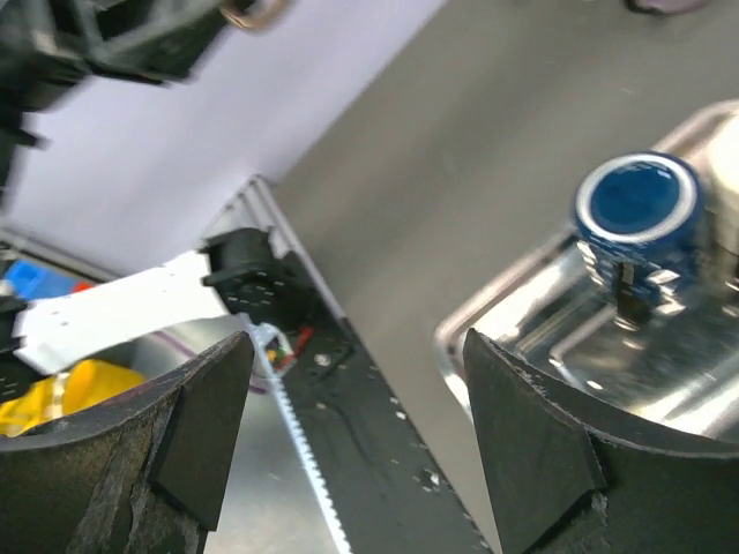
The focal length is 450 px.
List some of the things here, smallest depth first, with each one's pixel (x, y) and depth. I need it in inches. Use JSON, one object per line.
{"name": "blue plastic object", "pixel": [643, 211], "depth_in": 12.2}
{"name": "metal tray", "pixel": [679, 369], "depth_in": 13.1}

